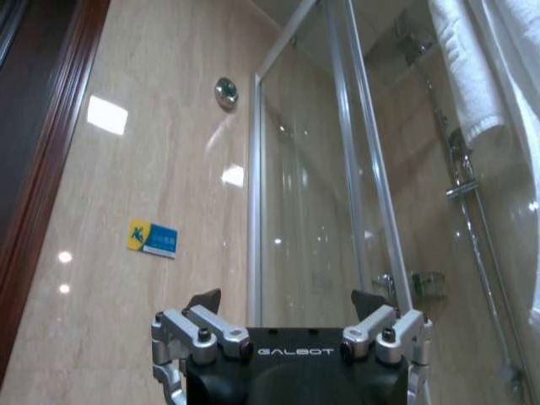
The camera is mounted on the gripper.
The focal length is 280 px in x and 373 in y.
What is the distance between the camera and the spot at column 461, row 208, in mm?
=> 1084
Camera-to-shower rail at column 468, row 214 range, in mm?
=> 1047
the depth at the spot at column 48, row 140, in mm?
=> 644
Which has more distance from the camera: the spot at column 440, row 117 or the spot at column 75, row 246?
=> spot at column 440, row 117
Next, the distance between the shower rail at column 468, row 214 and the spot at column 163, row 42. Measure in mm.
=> 1220
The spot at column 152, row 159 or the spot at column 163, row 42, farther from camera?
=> spot at column 163, row 42
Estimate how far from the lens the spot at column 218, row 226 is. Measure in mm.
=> 861
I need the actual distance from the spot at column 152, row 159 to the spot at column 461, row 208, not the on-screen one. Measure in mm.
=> 1141
